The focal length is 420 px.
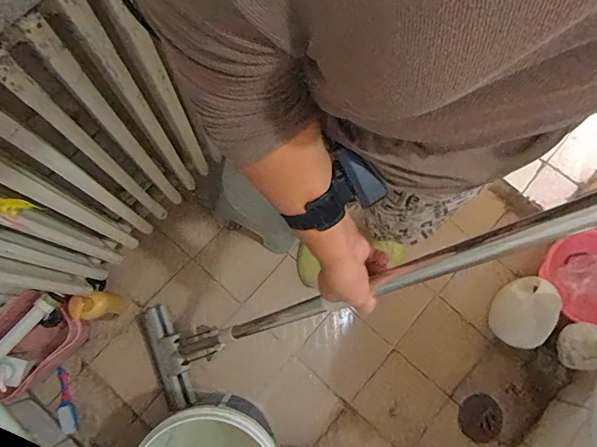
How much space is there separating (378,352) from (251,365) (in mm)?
367

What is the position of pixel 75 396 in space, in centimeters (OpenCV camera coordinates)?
(-60.4, 46.9, 112.0)

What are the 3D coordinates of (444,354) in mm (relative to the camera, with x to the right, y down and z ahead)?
(418, 378, 1230)

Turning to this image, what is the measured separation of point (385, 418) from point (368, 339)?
216mm

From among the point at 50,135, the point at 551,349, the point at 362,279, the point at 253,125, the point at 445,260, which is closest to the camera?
the point at 253,125

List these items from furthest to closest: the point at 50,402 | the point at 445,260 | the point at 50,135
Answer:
the point at 50,402 > the point at 50,135 > the point at 445,260

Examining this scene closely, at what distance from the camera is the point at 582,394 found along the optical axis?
3.474ft

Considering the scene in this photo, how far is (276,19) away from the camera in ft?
0.869

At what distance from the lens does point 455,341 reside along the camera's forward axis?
1243mm

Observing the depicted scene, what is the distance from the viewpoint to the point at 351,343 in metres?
1.231

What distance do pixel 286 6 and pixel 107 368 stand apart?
3.852 ft

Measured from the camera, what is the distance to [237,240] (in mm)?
1245

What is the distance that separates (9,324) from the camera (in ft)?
3.401

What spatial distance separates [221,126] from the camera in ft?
1.108

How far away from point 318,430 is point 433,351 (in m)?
0.394

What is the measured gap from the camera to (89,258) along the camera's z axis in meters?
0.932

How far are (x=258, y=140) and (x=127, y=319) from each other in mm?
995

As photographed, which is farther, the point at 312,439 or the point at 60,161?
the point at 312,439

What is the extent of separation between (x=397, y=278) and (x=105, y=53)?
1.460 ft

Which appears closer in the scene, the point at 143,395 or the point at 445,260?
the point at 445,260

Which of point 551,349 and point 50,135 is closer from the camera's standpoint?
point 50,135

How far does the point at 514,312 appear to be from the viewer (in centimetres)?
108.7

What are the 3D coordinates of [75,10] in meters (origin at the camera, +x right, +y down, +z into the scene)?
(-0.239, -0.228, 0.442)
